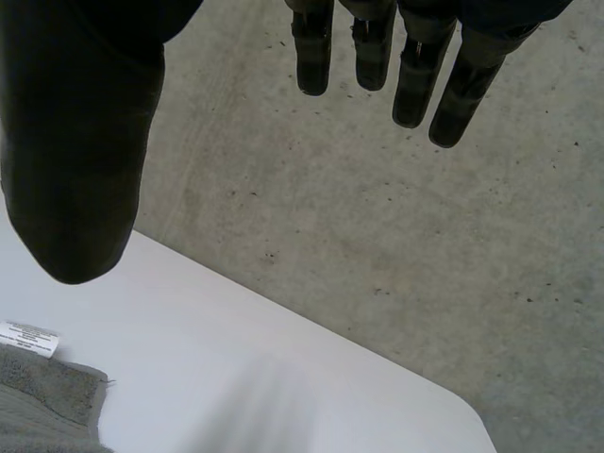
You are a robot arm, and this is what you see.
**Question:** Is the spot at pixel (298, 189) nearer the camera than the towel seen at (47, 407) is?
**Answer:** no

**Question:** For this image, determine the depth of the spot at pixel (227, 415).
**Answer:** 39.3cm

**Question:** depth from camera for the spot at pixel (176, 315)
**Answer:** 51.7cm

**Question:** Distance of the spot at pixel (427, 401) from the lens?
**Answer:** 59.4cm

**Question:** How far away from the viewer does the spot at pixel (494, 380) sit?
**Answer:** 64.9cm

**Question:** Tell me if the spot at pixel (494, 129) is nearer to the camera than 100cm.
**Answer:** yes

